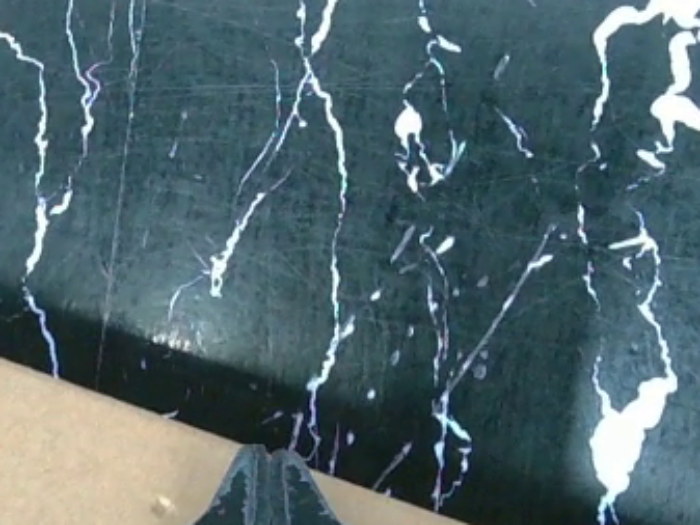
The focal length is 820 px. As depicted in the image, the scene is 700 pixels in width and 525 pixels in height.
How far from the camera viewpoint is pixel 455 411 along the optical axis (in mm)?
187

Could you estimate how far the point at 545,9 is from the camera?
0.617ft

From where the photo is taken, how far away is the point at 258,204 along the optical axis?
19.6cm

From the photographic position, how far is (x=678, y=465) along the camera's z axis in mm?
180

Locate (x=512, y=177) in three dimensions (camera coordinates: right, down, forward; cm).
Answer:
(3.5, -1.8, 18.8)

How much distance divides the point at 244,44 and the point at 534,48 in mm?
66

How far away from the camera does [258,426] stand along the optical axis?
0.19 metres

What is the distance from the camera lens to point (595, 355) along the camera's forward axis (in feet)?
0.60

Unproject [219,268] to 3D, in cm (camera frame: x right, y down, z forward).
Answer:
(-3.2, 0.2, 19.7)

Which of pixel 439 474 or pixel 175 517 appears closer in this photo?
pixel 175 517

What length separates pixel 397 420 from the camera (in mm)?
189

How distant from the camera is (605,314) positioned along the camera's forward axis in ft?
0.60

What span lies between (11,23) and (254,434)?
4.74 inches

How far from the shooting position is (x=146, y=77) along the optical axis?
0.20m

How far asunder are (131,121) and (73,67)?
2.1cm

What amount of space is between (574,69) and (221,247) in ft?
0.29

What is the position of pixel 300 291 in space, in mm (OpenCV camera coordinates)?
(-12, 7, 194)

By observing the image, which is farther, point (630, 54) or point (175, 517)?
point (630, 54)

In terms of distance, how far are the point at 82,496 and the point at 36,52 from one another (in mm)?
116

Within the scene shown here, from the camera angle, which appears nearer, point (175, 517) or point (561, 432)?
point (175, 517)

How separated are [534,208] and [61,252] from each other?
11.5cm
